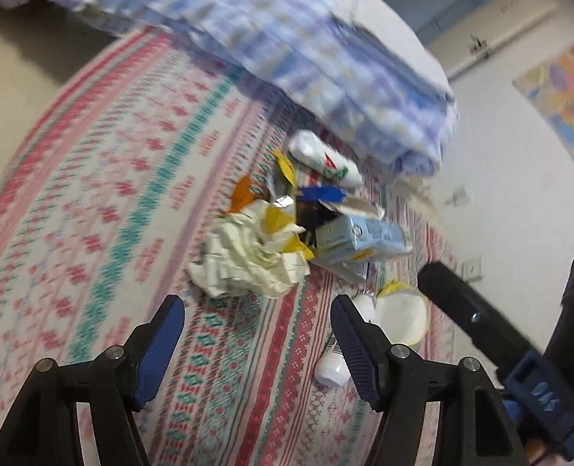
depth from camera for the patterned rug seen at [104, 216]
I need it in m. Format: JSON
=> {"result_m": 0.187}
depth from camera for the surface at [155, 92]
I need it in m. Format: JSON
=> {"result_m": 0.249}
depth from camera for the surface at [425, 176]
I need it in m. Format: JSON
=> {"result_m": 0.392}
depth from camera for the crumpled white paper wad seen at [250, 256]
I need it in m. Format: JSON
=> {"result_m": 0.195}
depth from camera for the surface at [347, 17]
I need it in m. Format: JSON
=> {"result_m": 0.269}
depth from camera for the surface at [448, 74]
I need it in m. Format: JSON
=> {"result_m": 1.571}
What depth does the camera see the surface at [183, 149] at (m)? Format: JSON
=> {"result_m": 0.251}
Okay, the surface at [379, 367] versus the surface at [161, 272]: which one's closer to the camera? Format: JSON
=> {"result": "surface at [379, 367]"}
